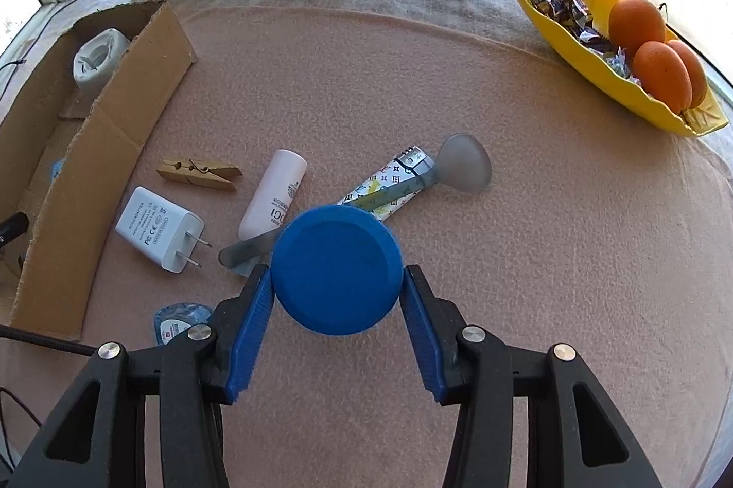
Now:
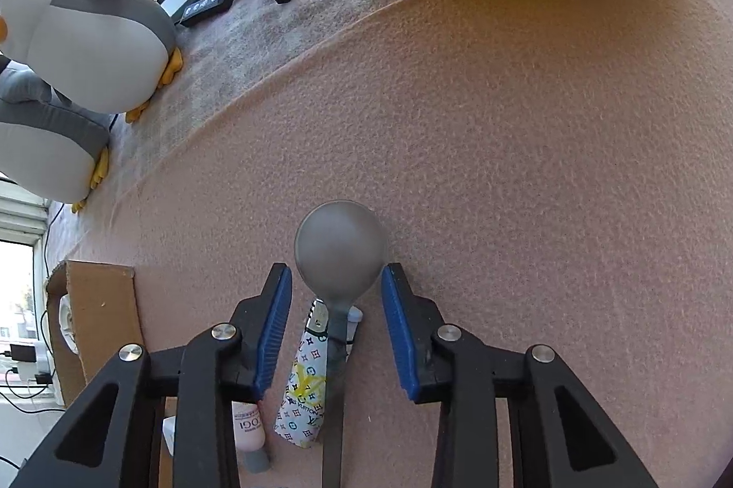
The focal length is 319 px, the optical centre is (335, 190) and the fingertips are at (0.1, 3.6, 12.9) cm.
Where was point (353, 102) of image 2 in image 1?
[480, 74]
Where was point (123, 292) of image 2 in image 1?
[179, 65]
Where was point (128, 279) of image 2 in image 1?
[188, 61]
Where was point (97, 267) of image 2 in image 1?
[179, 29]
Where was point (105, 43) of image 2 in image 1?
out of view
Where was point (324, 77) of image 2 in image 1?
[467, 51]
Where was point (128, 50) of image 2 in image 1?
out of view
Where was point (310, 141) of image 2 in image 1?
[443, 72]
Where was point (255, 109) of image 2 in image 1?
[410, 32]
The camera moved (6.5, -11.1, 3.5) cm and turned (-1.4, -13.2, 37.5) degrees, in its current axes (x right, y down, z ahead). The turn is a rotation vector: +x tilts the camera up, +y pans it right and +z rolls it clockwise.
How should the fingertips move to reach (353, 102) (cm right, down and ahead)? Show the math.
Same point in image 1: (480, 74)
Lens distortion: too large to triangulate
Depth ≈ 15.0 cm
Right of the camera ≈ 0.9 cm
Down from the camera ≈ -4.3 cm
Offset = (right, down, depth) - fingertips = (0.9, -4.3, 15.0) - (0.1, 3.6, 12.9) = (0.8, -7.9, 2.1) cm
Between the fingers? no
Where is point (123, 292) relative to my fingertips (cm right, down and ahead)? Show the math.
Same point in image 1: (179, 65)
Lens distortion: too large to triangulate
Depth ≈ 21.2 cm
Right of the camera ≈ -17.7 cm
Down from the camera ≈ 8.5 cm
Offset = (right, down, depth) - fingertips = (-17.7, 8.5, 21.2) - (0.1, 3.6, 12.9) = (-17.8, 4.9, 8.3) cm
Between the fingers? no
